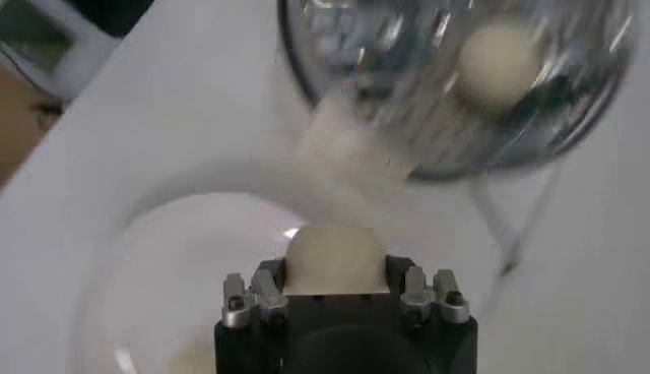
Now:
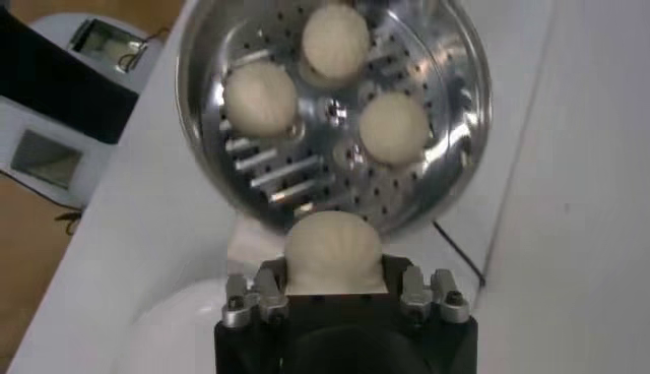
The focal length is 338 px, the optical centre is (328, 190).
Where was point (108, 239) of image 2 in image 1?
[119, 117]
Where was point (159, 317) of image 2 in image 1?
[167, 221]
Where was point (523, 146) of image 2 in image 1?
hidden
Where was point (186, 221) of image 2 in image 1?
[216, 120]
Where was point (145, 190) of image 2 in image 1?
[175, 72]
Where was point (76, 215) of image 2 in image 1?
[53, 111]
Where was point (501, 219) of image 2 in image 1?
[539, 204]
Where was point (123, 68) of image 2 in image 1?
out of view
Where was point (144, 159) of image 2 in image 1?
[181, 35]
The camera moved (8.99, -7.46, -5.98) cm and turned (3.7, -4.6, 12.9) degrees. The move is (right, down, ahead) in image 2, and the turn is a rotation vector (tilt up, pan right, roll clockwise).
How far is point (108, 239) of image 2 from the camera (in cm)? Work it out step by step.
Match in image 1: (119, 117)
Lens distortion: small
With the camera's turn undone = (119, 117) rotated by (-3.7, 4.6, -12.9) degrees = (148, 185)
Parallax in y = 185 - 239 = -54 px
Pixels from centre = 185 - 190 = -5 px
Depth = (focal length × move down - pixels from centre × move ahead) / parallax = (338 × (-7.46) - (-5) × (-5.98)) / (-54) = (-2521.48 - 29.9) / (-54) = -2551.38 / (-54) = 47.2 cm
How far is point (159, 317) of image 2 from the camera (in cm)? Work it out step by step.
Match in image 1: (167, 221)
Lens distortion: small
With the camera's turn undone = (167, 221) rotated by (-3.7, 4.6, -12.9) degrees = (210, 273)
Parallax in x = 210 - 159 = 51 px
Pixels from centre = 210 - 328 = -118 px
Depth = (focal length × move right - pixels from centre × move ahead) / parallax = (338 × 8.99 - (-118) × (-5.98)) / 51 = (3038.62 - 705.64) / 51 = 2332.98 / 51 = 45.7 cm
